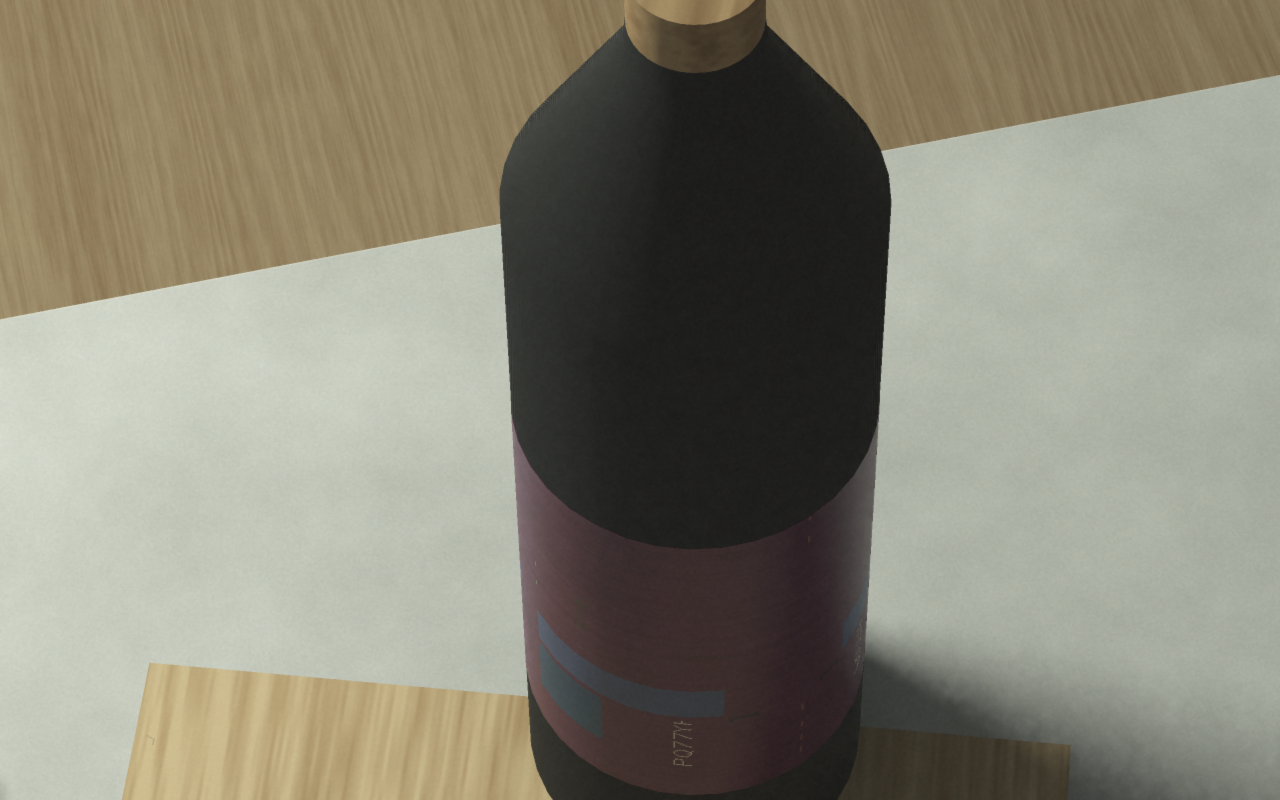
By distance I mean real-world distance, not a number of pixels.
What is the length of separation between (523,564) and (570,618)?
0.081ft

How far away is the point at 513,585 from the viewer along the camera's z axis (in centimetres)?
122.4

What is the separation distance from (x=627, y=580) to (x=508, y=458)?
0.625 feet

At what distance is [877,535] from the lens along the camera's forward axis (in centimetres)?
123.2

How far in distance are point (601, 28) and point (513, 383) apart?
129.7cm

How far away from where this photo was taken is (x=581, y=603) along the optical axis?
3.554 feet

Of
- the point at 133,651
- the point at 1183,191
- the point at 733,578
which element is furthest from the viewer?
the point at 1183,191

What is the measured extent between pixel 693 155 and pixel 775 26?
1379 mm

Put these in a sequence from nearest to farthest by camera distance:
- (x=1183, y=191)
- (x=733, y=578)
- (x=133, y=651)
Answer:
(x=733, y=578), (x=133, y=651), (x=1183, y=191)

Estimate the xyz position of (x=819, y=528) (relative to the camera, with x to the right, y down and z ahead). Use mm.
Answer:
(42, 30, 1059)

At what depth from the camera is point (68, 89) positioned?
231.1 centimetres

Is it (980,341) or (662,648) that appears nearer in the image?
(662,648)

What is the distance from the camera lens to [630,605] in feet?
3.514

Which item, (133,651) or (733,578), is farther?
(133,651)

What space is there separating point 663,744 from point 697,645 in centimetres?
4.9

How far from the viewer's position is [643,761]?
113.0 cm

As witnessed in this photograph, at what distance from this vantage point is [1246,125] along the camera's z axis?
4.305 ft

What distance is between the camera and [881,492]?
124.0 centimetres

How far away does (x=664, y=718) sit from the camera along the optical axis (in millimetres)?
1110

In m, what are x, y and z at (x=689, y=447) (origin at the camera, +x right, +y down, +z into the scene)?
(0.011, 0.011, 1.011)

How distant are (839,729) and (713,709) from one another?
0.191ft

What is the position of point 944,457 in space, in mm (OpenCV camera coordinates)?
(85, 16, 1247)

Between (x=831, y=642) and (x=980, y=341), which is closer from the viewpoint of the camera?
(x=831, y=642)
